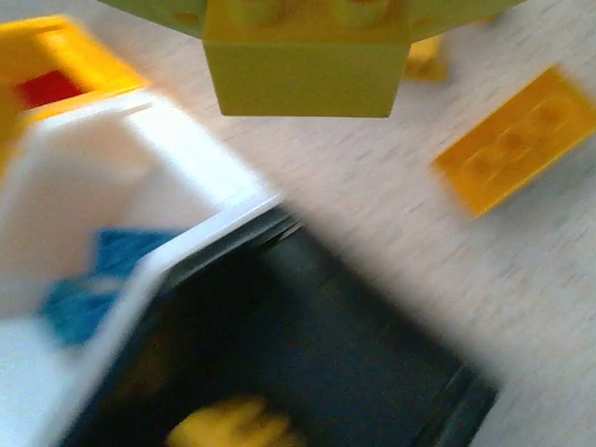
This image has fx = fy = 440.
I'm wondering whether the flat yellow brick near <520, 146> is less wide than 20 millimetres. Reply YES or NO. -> NO
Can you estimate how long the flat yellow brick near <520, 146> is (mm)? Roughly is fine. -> ~62 millimetres
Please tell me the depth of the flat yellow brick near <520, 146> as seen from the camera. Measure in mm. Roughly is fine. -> ~176 millimetres
